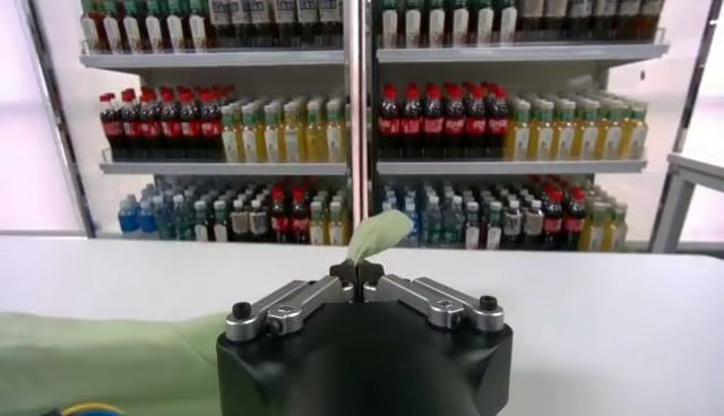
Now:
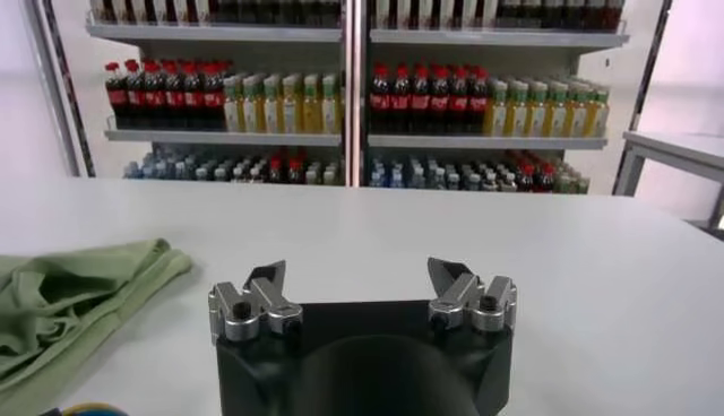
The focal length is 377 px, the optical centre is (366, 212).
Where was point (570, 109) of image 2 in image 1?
[602, 128]
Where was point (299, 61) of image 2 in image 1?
[304, 85]
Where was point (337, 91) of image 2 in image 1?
[342, 116]
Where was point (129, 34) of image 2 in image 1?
[124, 63]
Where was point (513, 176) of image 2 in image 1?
[538, 204]
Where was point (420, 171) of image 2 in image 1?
[435, 199]
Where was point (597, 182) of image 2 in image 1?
[637, 209]
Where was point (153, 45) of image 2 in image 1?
[154, 73]
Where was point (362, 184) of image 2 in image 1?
[372, 215]
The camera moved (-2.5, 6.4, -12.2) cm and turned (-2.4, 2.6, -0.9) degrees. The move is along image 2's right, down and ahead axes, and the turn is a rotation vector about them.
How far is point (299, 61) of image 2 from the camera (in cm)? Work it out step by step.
Match in image 1: (304, 85)
Lens distortion: small
With the camera's turn undone = (304, 85) rotated by (2.4, -2.6, 0.9) degrees = (287, 65)
Shift in x = 287 - 299 = -12 px
Pixels from centre = 287 - 366 = -79 px
Depth = (focal length * move right - pixels from centre * move ahead) / shift = (377 * (-2.5) - (-79) * (-12.2)) / (-12) = (-942.5 - 963.8) / (-12) = -1906.3 / (-12) = 158.9 cm
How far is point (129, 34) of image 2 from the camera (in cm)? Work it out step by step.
Match in image 1: (124, 63)
Lens distortion: small
With the camera's turn undone = (124, 63) rotated by (2.4, -2.6, 0.9) degrees = (97, 35)
Shift in x = 97 - 129 = -32 px
Pixels from centre = 97 - 366 = -269 px
Depth = (focal length * move right - pixels from centre * move ahead) / shift = (377 * (-2.5) - (-269) * (-12.2)) / (-32) = (-942.5 - 3281.8) / (-32) = -4224.3 / (-32) = 132.0 cm
